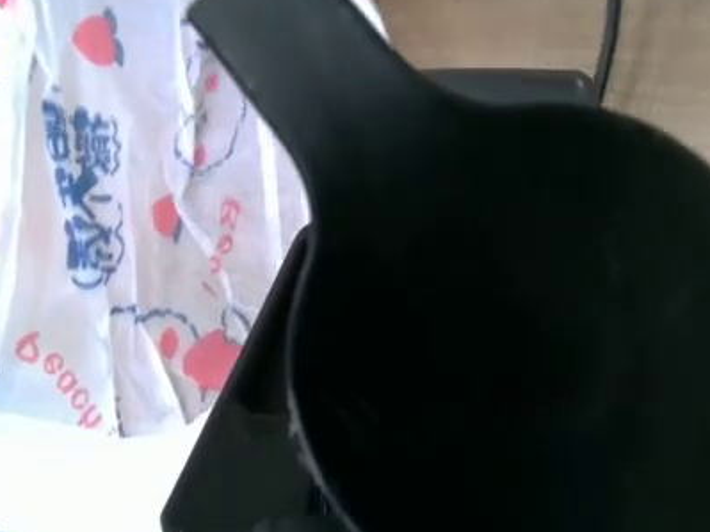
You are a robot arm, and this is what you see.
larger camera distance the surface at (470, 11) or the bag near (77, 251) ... bag near (77, 251)
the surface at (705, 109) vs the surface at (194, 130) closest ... surface at (705, 109)
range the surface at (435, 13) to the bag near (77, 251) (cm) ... 22.4
